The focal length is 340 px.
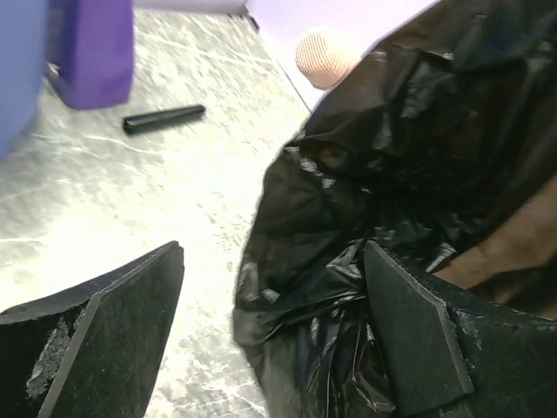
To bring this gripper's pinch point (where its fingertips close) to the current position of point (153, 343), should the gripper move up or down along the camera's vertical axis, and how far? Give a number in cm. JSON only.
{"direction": "down", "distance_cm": 2.8}

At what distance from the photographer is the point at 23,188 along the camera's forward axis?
1.214ft

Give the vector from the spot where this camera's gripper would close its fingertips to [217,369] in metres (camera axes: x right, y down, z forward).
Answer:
(-0.073, 0.169, 0.242)

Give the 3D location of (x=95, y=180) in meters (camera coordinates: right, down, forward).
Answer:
(-0.231, -0.032, 0.413)

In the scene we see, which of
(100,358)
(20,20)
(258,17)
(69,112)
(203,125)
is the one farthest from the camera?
(258,17)

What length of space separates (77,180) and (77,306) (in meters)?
0.384

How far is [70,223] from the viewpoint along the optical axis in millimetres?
379

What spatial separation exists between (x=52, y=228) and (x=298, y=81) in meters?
0.524

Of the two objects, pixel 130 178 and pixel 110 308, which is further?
pixel 130 178

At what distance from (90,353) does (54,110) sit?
0.451 m

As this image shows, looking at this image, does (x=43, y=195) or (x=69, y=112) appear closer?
(x=43, y=195)

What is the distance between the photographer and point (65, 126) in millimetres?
423

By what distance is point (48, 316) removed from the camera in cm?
6.9

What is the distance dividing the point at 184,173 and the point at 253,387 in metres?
0.292

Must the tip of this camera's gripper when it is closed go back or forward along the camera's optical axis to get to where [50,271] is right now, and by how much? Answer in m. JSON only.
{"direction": "forward", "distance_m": 0.201}

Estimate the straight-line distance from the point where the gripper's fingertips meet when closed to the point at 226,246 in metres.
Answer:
0.328

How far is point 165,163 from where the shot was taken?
47.3cm

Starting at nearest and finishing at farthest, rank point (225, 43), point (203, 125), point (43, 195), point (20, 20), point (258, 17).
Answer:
point (20, 20)
point (43, 195)
point (203, 125)
point (225, 43)
point (258, 17)

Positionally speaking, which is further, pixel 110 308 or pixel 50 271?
pixel 50 271

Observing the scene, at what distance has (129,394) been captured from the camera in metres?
0.098

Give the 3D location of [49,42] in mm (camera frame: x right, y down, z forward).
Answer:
(-281, -196, 402)

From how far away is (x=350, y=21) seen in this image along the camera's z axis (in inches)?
23.40

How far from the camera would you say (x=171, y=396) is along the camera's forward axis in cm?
35.7

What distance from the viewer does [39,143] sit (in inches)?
15.68

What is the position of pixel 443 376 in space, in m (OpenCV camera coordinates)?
(0.035, 0.037, 0.074)

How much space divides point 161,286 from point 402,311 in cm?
8.2

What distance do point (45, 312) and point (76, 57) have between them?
0.416 metres
